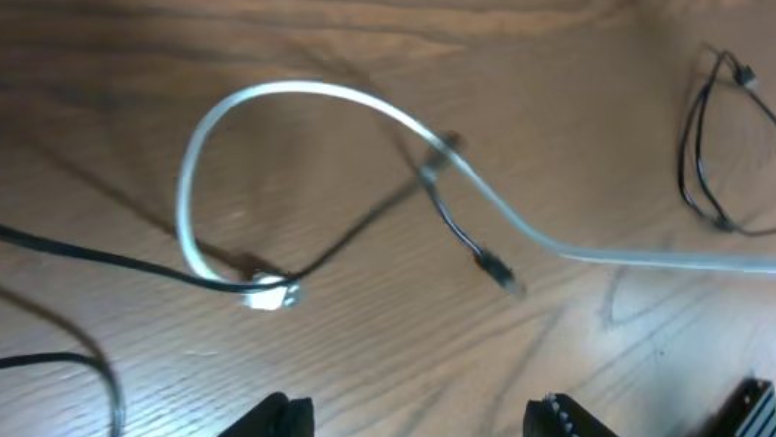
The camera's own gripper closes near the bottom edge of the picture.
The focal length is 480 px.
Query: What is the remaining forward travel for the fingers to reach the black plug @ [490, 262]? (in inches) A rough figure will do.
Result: 8 in
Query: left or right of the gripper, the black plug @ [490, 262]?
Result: right
